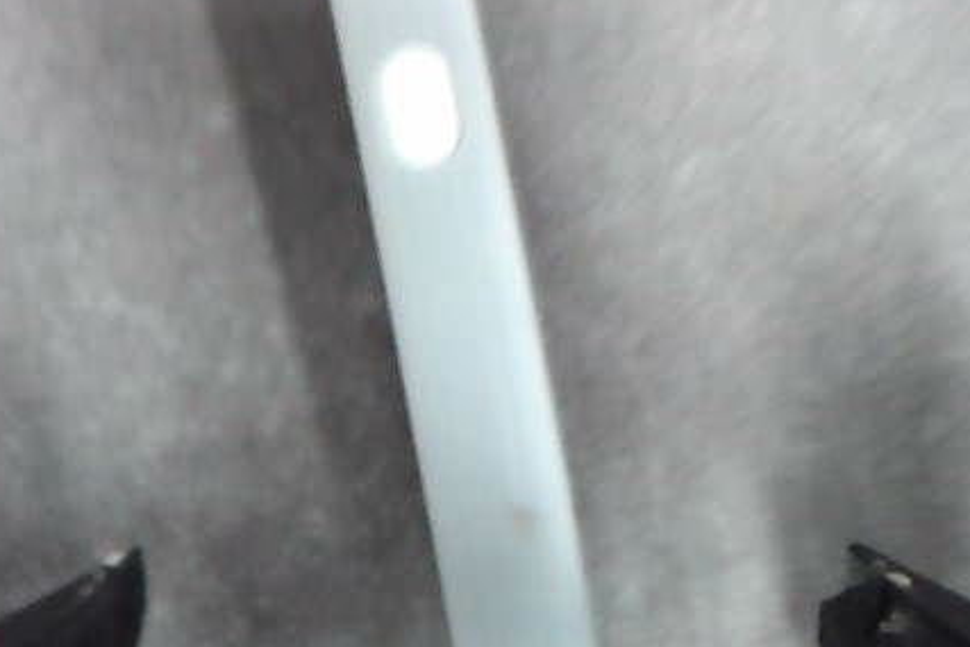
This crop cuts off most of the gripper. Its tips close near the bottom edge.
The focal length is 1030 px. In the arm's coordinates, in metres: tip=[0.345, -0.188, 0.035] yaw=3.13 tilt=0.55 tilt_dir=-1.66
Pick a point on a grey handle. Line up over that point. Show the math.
Grey handle: pixel (480, 511)
Where the gripper would land: (498, 620)
Gap right in the image ≈ -0.002 m
Gap up in the image ≈ 0.014 m
Image right, in the arm's axes = (cos(yaw), sin(yaw)) = (cos(3.13), sin(3.13)) = (-1.000, 0.012)
Image up, in the arm's axes = (-sin(yaw), cos(yaw)) = (-0.012, -1.000)
Move = gap right · image right + gap up · image up = -0.002 · (-1.000, 0.012) + 0.014 · (-0.012, -1.000) = (0.002, -0.014) m
Target = tip + move = (0.345, -0.188) + (0.002, -0.014) = (0.347, -0.202) m
Length of the move = √(0.002² + (-0.014)²) = 0.014 m
Lined up before the move (within 0.02 m)? 0.014 < 0.02, so yes
